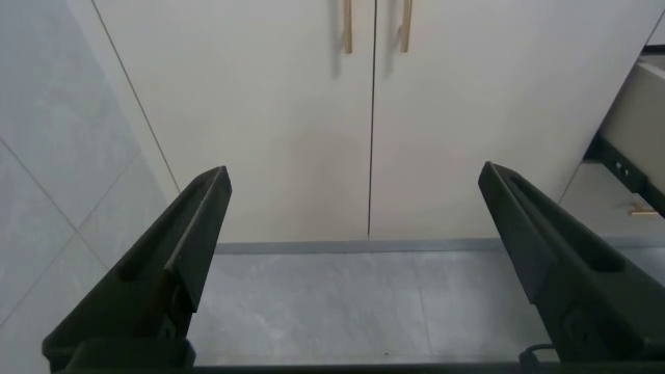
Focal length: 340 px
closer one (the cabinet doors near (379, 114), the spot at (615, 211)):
The cabinet doors near (379, 114)
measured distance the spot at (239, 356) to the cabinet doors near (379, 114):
580 millimetres
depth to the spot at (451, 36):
487 millimetres
